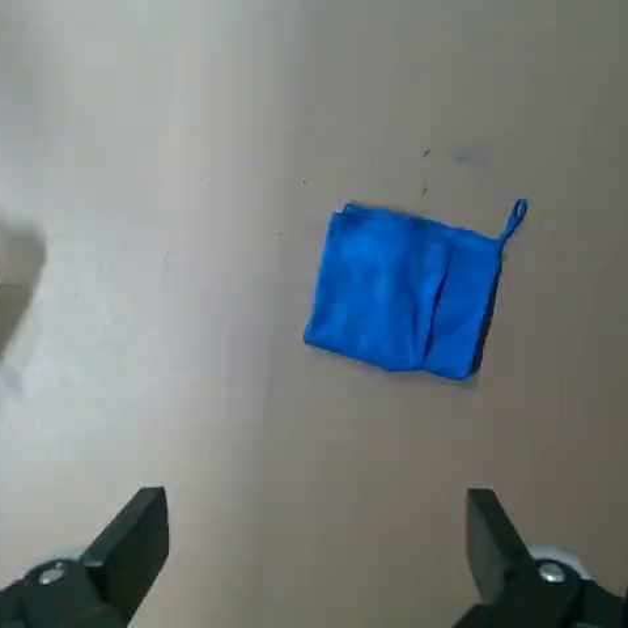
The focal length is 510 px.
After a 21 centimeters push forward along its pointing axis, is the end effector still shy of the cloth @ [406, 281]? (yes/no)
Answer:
Yes.
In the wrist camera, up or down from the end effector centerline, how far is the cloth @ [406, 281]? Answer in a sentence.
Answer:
The up/down move of the end effector in its own frame that lines it up with the cloth @ [406, 281] is 4.8 centimeters up.
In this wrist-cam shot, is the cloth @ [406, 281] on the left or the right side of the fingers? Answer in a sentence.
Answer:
To reach the cloth @ [406, 281], the hand has to go right.
